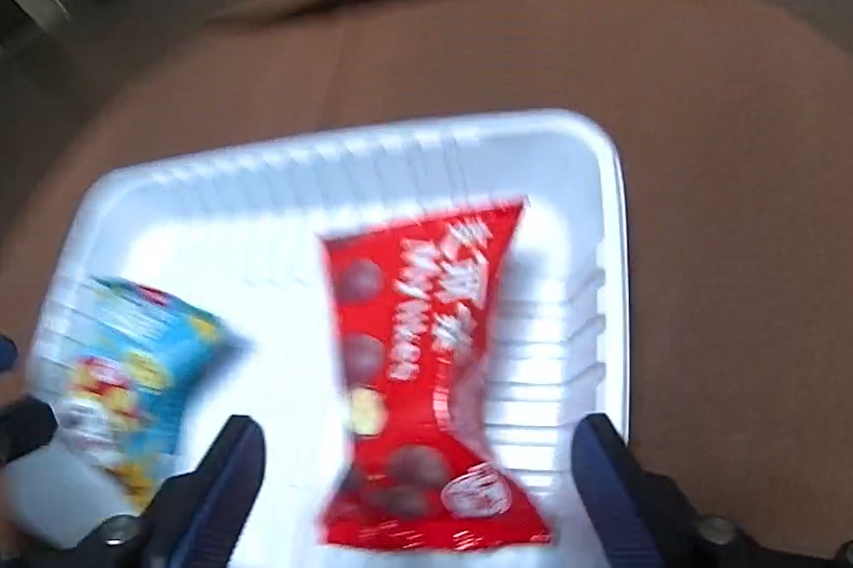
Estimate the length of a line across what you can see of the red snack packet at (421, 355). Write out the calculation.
Physical size: about 11.4 cm
Opposite edges: (411, 219), (436, 551)
Apparent size = sqrt((436 - 411)^2 + (551 - 219)^2) = 333 px
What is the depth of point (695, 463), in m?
0.160
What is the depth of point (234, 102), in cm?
32.8
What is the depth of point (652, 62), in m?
0.233
